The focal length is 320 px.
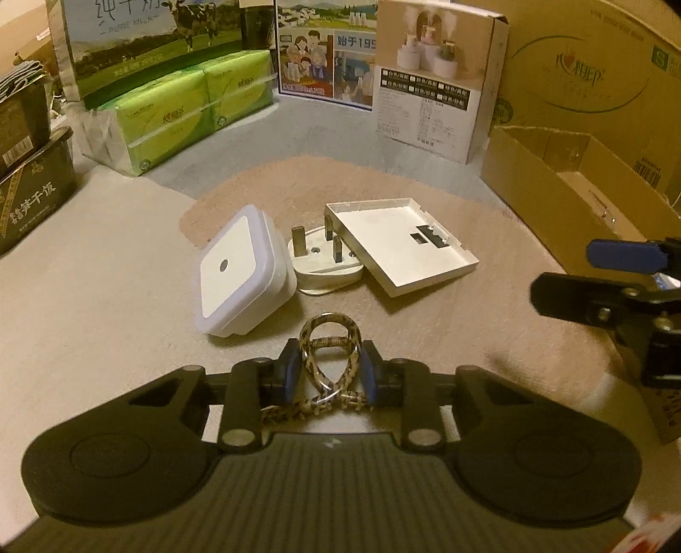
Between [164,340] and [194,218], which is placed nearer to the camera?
[164,340]

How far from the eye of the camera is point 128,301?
0.652 ft

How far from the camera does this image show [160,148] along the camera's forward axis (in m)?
0.32

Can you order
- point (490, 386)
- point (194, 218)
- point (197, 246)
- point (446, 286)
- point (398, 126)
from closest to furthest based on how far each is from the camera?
point (490, 386) < point (446, 286) < point (197, 246) < point (194, 218) < point (398, 126)

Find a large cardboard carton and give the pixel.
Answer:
(596, 77)

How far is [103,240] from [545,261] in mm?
401

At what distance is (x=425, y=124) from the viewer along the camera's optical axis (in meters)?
0.33

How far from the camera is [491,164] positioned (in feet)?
0.94

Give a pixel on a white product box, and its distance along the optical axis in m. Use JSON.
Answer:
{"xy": [434, 81], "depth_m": 0.287}

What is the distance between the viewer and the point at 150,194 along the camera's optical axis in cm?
29.0

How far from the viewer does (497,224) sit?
0.26 meters

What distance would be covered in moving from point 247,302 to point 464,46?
309 mm

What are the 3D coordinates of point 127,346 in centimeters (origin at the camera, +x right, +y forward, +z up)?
(-13.5, 17.4, -5.1)

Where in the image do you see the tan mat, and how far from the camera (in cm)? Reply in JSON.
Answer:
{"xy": [426, 332], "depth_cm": 18.8}

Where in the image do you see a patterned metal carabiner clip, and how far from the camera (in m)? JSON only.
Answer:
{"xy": [330, 353], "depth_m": 0.172}

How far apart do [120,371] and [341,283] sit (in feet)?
0.51

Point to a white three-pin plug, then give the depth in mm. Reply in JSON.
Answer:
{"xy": [324, 264], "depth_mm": 199}

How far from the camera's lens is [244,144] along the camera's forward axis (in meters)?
0.35

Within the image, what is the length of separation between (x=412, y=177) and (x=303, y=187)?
0.11 meters

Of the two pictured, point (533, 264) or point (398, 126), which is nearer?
point (533, 264)

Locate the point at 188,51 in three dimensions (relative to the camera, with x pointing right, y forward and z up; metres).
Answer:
(-0.199, 0.331, 0.304)

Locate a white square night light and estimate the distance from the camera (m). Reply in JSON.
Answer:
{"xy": [243, 272], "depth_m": 0.158}

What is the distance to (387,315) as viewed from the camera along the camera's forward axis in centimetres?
19.6
